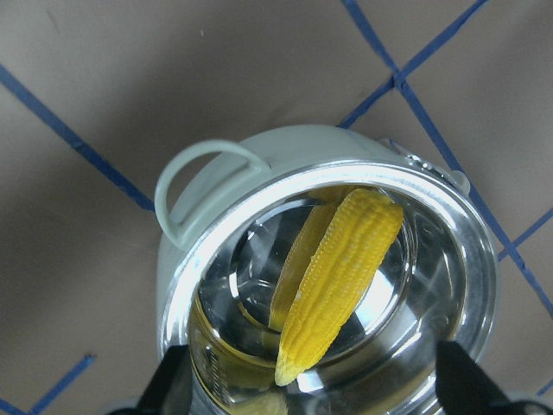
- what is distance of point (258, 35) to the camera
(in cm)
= 32.1
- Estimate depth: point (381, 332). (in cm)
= 35.7
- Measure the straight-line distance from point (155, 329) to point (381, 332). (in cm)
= 21.3
